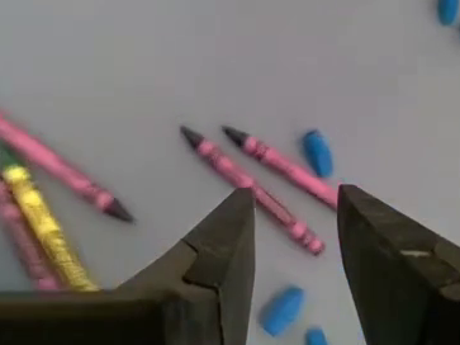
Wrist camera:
Input: Would denying that the yellow crayon seen at 46,228 is to the left of the pink crayon seen at 235,174 be a mistake?
Output: yes
Input: If something struck the yellow crayon seen at 46,228 on its right as seen in the photo, would the yellow crayon seen at 46,228 move toward the edge or the middle of the frame?
Output: the edge
